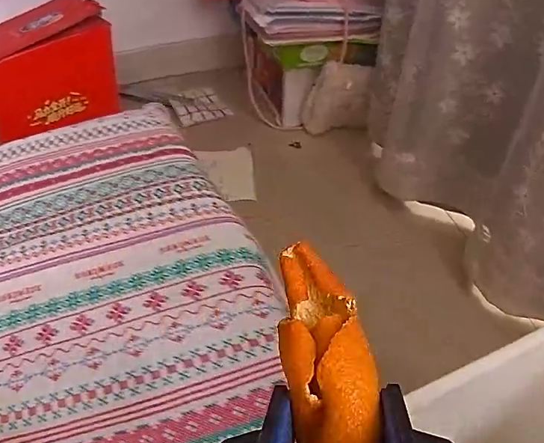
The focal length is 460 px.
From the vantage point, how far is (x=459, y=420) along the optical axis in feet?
1.035

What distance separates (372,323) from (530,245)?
0.807 ft

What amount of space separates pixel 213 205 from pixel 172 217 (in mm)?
38

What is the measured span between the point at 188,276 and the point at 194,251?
1.01 inches

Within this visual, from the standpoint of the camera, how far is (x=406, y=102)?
2.312ft

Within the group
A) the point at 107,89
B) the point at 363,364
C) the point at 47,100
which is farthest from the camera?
the point at 107,89

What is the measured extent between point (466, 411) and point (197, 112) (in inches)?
36.18

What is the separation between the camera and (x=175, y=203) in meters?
0.393

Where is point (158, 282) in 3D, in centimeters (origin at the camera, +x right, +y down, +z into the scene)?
(-8.4, 4.3, 33.1)

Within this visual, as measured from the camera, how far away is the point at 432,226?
775 millimetres

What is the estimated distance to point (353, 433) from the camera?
0.093m

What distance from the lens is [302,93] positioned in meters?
0.962

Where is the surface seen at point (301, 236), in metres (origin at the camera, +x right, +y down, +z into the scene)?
(0.048, 0.024, 0.758)

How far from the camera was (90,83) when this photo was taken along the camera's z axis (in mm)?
814

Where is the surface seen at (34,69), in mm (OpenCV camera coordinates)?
(-435, -285, 725)

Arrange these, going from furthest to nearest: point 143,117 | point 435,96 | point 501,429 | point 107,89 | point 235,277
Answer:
point 107,89, point 435,96, point 143,117, point 501,429, point 235,277

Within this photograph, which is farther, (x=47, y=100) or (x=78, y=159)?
(x=47, y=100)

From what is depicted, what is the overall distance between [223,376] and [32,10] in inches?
39.70

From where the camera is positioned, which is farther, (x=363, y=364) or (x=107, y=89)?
(x=107, y=89)

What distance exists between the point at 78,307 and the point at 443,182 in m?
0.620

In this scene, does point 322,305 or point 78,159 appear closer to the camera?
point 322,305

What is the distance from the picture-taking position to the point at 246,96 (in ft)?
3.707

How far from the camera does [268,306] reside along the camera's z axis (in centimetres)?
31.8
